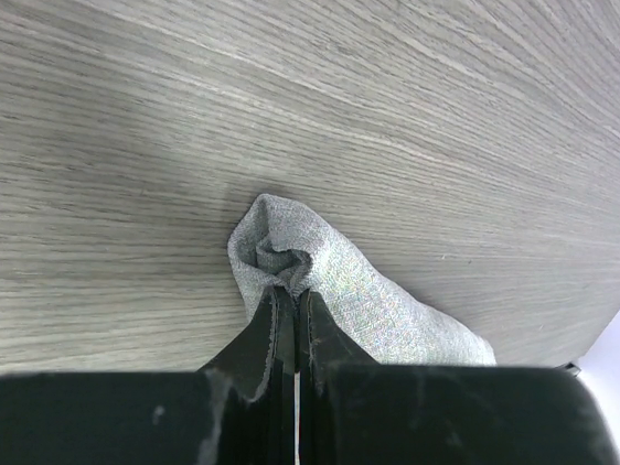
Operator: Need depth of the point at [254, 118] from the camera. Use a full sentence.
Robot: The point at [254, 118] has a depth from the camera of 13.2cm.
Operator: depth of the point at [551, 251]
Use a full sentence.
Robot: The distance between the lens and the point at [551, 251] is 35.3cm.
Operator: Tell me if the point at [399, 229] is nearer to the camera than 30cm.
Robot: yes
